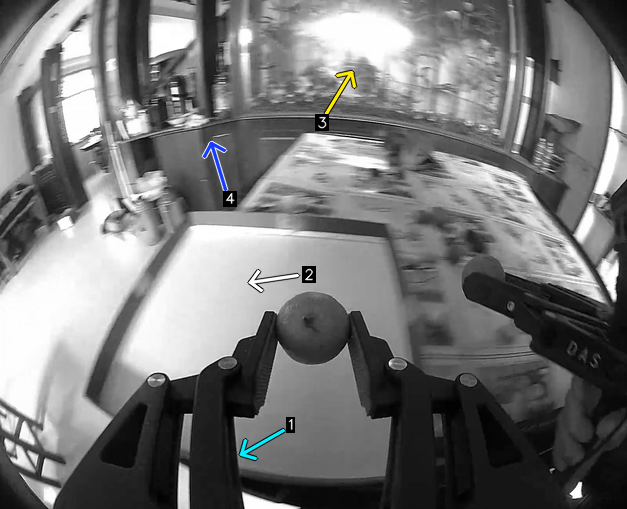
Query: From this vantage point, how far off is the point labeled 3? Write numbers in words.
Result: One thousand forty-five millimetres
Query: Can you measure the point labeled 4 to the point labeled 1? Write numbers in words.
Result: One thousand five hundred twenty-six millimetres
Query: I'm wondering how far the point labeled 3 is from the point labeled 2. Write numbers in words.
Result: One thousand three hundred seventy-two millimetres
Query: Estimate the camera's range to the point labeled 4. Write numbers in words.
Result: One thousand two hundred sixty-four millimetres
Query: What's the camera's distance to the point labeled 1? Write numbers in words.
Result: One hundred nineteen millimetres
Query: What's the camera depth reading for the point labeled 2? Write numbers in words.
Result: Two hundred thirty-five millimetres
